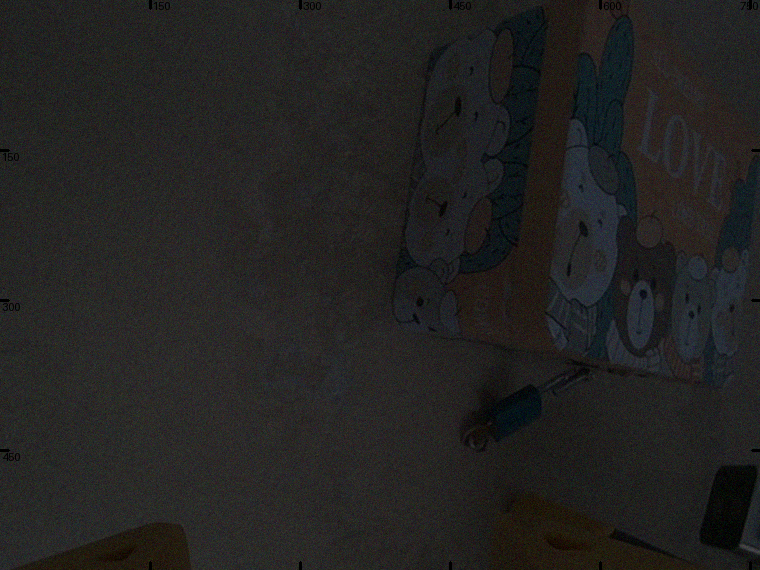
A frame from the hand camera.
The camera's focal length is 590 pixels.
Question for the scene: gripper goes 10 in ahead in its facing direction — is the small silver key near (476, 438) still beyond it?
No.
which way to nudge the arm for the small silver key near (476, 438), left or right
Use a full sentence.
In this image, the small silver key near (476, 438) sits on the gripper's right.
